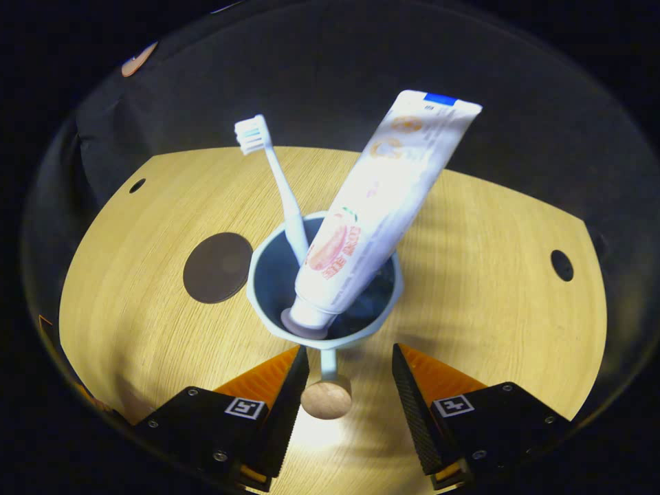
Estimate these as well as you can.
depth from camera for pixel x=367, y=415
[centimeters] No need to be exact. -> Roughly 15cm from the viewpoint.
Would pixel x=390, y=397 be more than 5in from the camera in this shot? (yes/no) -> Yes
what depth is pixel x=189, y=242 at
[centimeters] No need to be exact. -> It's roughly 30cm from the lens.
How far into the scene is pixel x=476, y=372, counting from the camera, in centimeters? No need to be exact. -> The depth is 16cm.
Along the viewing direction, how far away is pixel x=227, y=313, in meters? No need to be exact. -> It's about 0.23m away.
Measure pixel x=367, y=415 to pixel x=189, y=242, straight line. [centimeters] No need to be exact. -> Estimated: 35cm.
